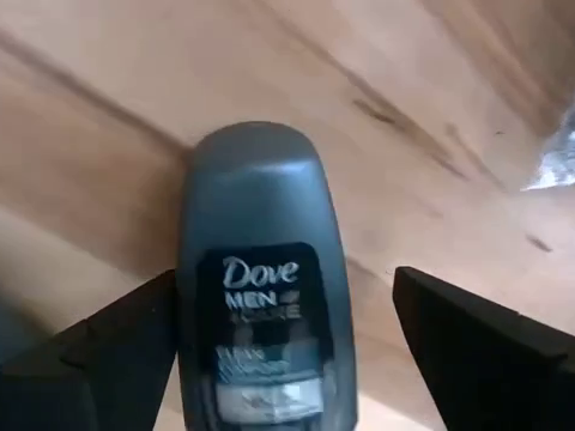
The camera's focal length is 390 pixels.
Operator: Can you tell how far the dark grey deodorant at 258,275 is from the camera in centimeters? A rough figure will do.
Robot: approximately 8 centimetres
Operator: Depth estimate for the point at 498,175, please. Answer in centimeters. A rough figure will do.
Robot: approximately 11 centimetres
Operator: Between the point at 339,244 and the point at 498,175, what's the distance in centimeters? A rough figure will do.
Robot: approximately 5 centimetres
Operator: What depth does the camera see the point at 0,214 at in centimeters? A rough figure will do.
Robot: approximately 10 centimetres
